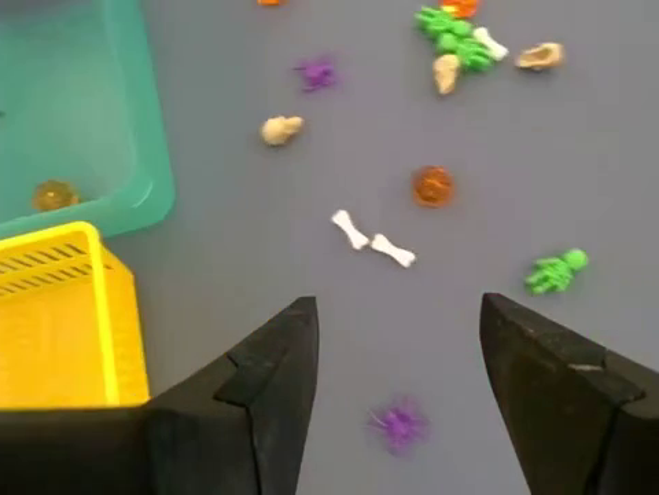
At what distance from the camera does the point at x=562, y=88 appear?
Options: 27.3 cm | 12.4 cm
27.3 cm

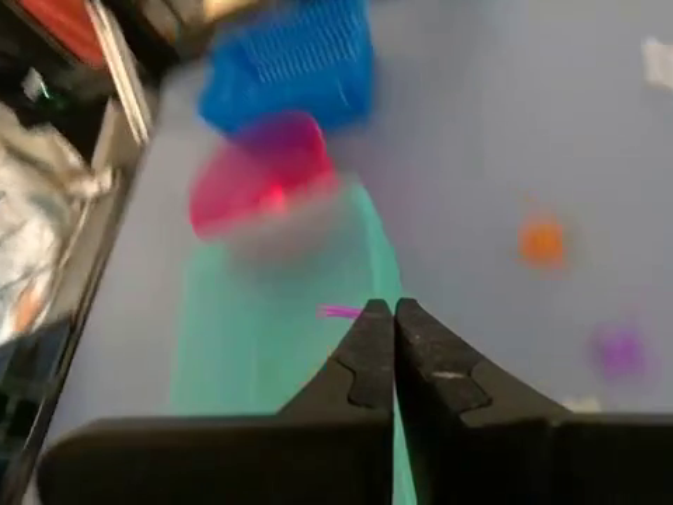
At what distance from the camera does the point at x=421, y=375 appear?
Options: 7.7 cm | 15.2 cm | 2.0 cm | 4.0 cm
7.7 cm

